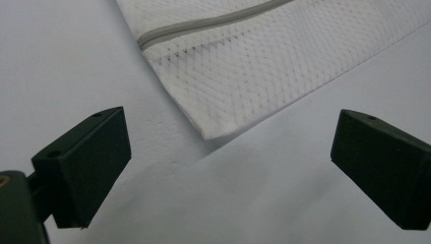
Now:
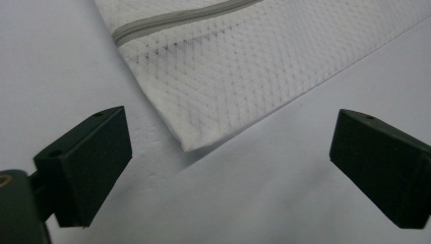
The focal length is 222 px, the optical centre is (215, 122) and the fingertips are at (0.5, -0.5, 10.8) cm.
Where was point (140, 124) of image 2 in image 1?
[163, 118]
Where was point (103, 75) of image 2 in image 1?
[129, 76]
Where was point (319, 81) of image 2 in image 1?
[327, 80]
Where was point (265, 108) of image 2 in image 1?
[277, 103]
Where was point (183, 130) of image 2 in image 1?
[203, 121]
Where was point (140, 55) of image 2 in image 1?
[162, 57]
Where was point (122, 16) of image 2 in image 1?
[146, 24]
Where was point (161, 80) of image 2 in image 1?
[181, 80]
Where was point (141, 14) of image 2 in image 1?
[163, 22]
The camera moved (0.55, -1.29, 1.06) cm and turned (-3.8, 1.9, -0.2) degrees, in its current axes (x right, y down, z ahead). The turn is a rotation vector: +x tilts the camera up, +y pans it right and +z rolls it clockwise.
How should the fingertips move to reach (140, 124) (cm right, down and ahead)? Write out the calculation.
In image 1: (163, 118)
Lens distortion: small
Without the rotation = (163, 118) rotated by (3.8, -1.9, 0.2) degrees = (155, 103)
Disparity in y = 103 − 124 = -21 px
Pixels from centre = 103 − 122 = -19 px
Depth = (focal length × move down − pixels from centre × move ahead) / disparity = (222 × (-1.29) − (-19) × 1.06) / (-21) = (-286.38 − (-20.14)) / (-21) = -266.24 / (-21) = 12.7 cm
Right of the camera = (x − centre x) × depth / focal length = (140 − 215) × 12.7 / 222 = -4.3 cm
Down from the camera = (y − centre y) × depth / focal length = (124 − 122) × 12.7 / 222 = 0.1 cm
Offset = (right, down, depth) − fingertips = (-4.3, 0.1, 12.7) − (0.5, -0.5, 10.8) = (-4.8, 0.6, 1.9) cm
Between the fingers? no
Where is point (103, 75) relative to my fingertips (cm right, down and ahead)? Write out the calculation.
In image 1: (129, 76)
Lens distortion: small
Without the rotation = (129, 76) rotated by (3.8, -1.9, 0.2) degrees = (119, 59)
Disparity in x = 119 − 103 = 16 px
Pixels from centre = 119 − 215 = -96 px
Depth = (focal length × move right − pixels from centre × move ahead) / disparity = (222 × 0.55 − (-96) × 1.06) / 16 = (122.1 − (-101.76)) / 16 = 223.86 / 16 = 14.0 cm
Right of the camera = (x − centre x) × depth / focal length = (103 − 215) × 14.0 / 222 = -7.1 cm
Down from the camera = (y − centre y) × depth / focal length = (75 − 122) × 14.0 / 222 = -3.0 cm
Offset = (right, down, depth) − fingertips = (-7.1, -3.0, 14.0) − (0.5, -0.5, 10.8) = (-7.6, -2.5, 3.2) cm
Between the fingers? no
